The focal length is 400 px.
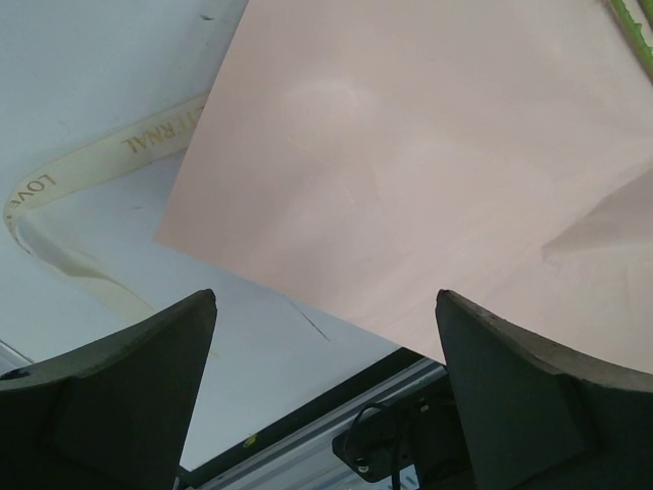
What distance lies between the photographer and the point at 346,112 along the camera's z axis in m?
0.24

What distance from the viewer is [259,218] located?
0.27m

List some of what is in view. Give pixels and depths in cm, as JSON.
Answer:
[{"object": "cream ribbon", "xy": [92, 168], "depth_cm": 24.8}]

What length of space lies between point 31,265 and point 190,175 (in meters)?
0.14

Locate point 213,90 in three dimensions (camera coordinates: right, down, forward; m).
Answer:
(-0.066, -0.093, 0.229)

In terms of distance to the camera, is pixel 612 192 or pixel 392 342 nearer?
pixel 612 192

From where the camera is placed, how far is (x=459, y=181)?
25.7cm

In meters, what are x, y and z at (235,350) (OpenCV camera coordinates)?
(-0.074, 0.079, 0.318)

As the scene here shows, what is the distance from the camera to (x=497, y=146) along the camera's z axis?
9.78 inches

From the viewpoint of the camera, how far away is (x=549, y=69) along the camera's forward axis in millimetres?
230

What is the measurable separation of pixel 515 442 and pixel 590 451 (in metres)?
0.03

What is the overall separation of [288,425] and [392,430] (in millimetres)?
95

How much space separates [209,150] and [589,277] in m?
0.28

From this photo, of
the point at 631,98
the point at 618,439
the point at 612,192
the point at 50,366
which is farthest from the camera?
the point at 612,192

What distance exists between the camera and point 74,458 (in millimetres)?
68

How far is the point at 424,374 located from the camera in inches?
13.05

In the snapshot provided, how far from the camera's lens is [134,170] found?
0.25 metres

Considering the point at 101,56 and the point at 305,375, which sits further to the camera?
the point at 305,375
